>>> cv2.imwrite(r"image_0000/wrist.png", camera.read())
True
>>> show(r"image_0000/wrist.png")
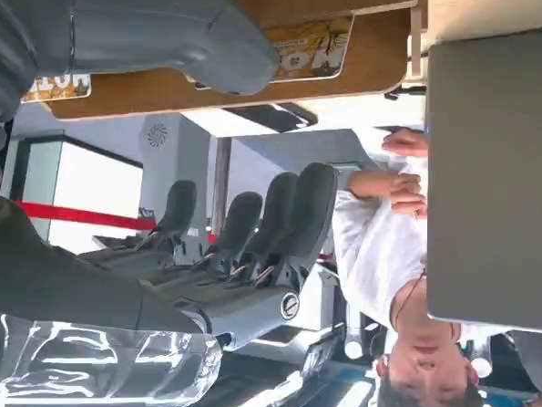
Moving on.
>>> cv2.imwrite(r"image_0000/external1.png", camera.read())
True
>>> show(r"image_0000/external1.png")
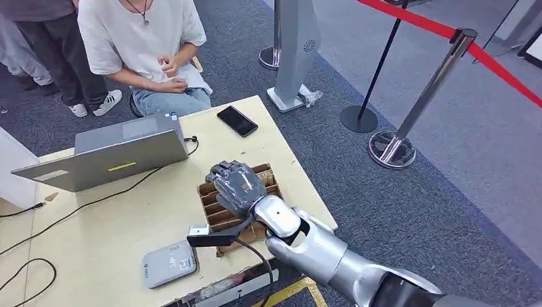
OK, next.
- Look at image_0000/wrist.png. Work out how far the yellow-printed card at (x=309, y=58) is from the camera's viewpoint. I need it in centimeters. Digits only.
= 13.4
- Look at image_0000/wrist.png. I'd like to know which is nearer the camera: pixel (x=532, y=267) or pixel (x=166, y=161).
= pixel (x=532, y=267)
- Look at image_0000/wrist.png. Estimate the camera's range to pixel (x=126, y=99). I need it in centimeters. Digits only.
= 20.3
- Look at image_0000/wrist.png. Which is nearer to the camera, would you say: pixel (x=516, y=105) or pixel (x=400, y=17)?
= pixel (x=400, y=17)
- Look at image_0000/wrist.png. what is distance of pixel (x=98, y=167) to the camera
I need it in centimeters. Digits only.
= 310.4
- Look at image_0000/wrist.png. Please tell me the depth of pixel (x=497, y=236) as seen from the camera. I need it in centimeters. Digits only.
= 25.5
